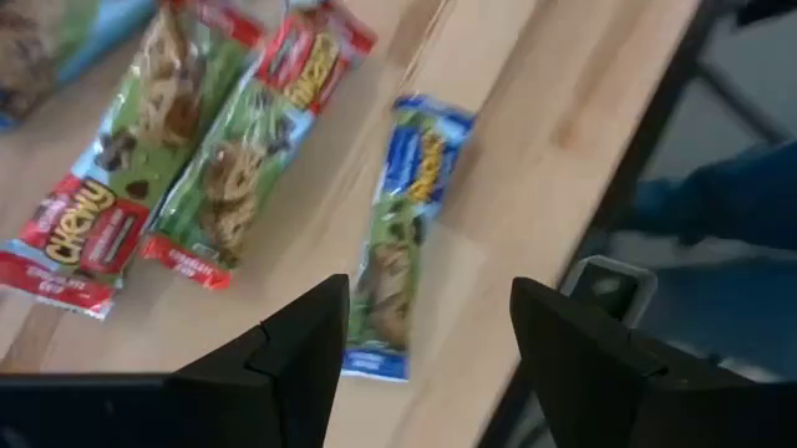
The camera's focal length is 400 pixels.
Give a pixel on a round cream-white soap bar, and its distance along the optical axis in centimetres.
There isn't a round cream-white soap bar in this view.
